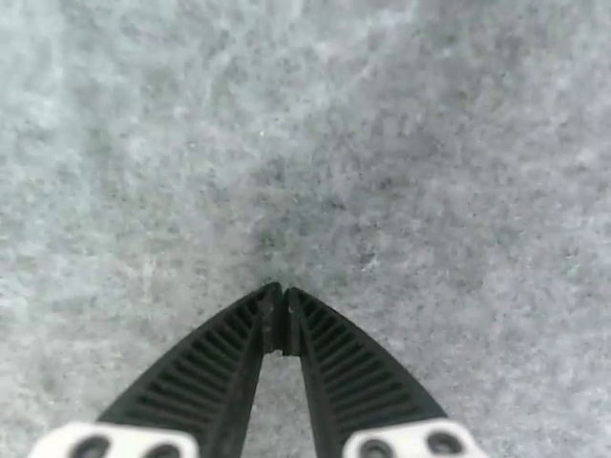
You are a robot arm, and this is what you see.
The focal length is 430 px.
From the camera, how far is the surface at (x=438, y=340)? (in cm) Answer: about 13.4 centimeters
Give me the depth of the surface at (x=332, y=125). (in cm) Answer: about 11.9 centimeters
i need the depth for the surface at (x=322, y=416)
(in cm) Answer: about 8.3 centimeters
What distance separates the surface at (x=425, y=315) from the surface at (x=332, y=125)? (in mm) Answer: about 63 millimeters
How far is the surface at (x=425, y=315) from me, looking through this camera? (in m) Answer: about 0.132 meters
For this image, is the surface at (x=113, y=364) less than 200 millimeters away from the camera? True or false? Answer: true
